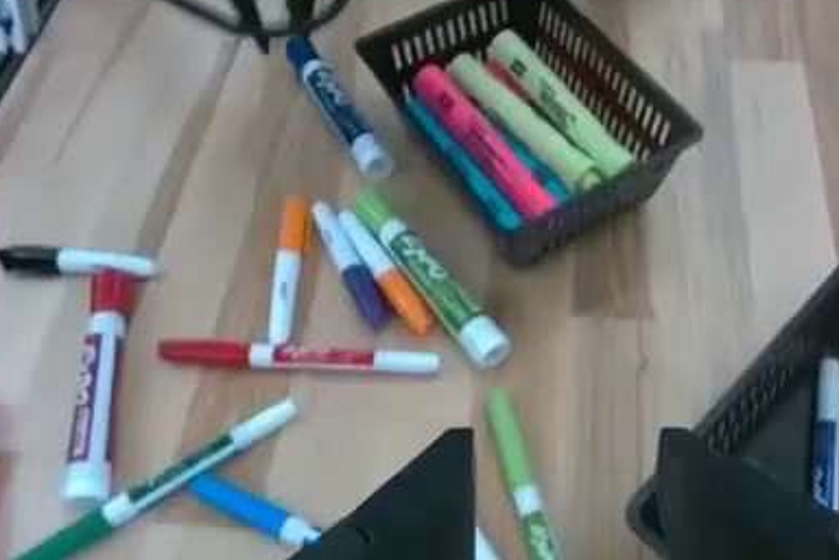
Question: To move the view from the green marker at column 86, row 532 over to the blue marker at column 317, row 77, should the frame pan right or left?
Answer: right

Question: Setting something down next to the blue marker at column 317, row 77 but not between the green marker at column 86, row 532 and the blue marker at column 317, row 77, which side of the blue marker at column 317, row 77 should it go, right or left?
Answer: right

